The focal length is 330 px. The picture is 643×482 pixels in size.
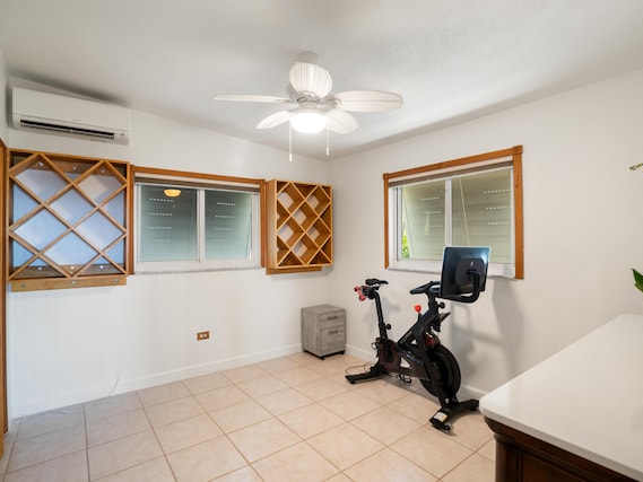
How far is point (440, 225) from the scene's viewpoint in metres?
3.28

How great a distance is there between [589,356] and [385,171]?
2.72 meters

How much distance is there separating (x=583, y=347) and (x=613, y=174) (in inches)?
54.9

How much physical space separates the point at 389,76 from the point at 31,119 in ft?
8.52

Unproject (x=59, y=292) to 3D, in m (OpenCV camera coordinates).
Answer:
(-2.15, 0.43, 2.82)

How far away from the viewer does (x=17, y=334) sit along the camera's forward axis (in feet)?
8.76

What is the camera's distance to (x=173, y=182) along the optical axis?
11.0 ft

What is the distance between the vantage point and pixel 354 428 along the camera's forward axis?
244 centimetres

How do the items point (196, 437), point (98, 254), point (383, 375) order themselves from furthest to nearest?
point (383, 375) > point (98, 254) > point (196, 437)

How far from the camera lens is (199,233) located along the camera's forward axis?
3.60m

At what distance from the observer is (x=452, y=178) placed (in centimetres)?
311

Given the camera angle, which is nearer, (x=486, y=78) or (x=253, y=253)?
(x=486, y=78)

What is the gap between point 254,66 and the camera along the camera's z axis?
217cm

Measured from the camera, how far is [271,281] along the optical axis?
13.0 feet

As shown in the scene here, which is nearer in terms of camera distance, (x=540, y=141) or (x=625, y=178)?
(x=625, y=178)

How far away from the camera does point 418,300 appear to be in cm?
327

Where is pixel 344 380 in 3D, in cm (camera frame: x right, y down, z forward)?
(23, 139, 328)

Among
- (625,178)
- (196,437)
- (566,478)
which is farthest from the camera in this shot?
(196,437)

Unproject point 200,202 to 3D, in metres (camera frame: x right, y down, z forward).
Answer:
(-1.28, -0.41, 3.60)

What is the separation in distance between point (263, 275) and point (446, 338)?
2.09m

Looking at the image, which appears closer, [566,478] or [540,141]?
[566,478]

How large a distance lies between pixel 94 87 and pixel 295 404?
301 cm

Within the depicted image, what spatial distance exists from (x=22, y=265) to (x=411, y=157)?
345 centimetres
